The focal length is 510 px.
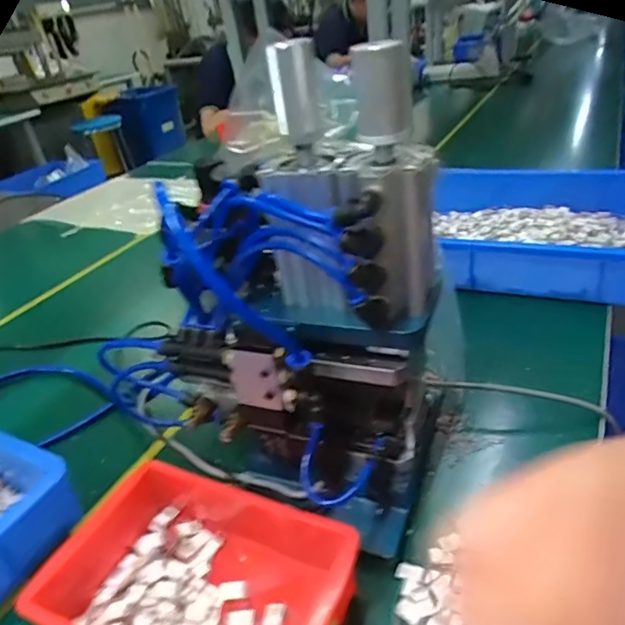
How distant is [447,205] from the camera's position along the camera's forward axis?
967mm

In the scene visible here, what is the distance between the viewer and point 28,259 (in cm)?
104.6

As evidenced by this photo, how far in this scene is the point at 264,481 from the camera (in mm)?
441

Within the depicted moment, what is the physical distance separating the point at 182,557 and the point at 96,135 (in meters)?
2.286

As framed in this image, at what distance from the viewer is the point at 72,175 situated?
2223 millimetres

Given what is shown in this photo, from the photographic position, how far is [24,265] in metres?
1.047

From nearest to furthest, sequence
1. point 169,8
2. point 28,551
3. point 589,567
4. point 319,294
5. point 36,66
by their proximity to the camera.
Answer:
point 589,567 < point 319,294 < point 28,551 < point 36,66 < point 169,8

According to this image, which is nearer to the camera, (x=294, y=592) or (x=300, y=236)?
(x=300, y=236)

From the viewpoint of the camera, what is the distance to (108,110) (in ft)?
7.478

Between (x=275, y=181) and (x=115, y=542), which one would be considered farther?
(x=115, y=542)

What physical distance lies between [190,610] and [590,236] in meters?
0.637

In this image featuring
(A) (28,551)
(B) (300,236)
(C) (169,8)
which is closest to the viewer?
(B) (300,236)

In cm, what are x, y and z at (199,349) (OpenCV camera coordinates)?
(-8.6, 2.8, 39.1)

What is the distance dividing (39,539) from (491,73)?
159.6 cm

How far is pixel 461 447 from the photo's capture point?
471mm

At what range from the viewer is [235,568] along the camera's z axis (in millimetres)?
396

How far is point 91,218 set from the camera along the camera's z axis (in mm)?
1040

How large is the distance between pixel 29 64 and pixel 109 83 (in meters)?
0.308

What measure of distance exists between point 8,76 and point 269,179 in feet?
7.581

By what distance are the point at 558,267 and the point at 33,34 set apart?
86.36 inches

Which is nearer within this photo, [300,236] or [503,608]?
[503,608]

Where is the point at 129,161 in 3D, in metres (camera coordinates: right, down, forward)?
(-0.863, -0.714, 2.426)

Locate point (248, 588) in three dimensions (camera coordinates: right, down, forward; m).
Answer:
(-0.047, 0.205, 0.382)
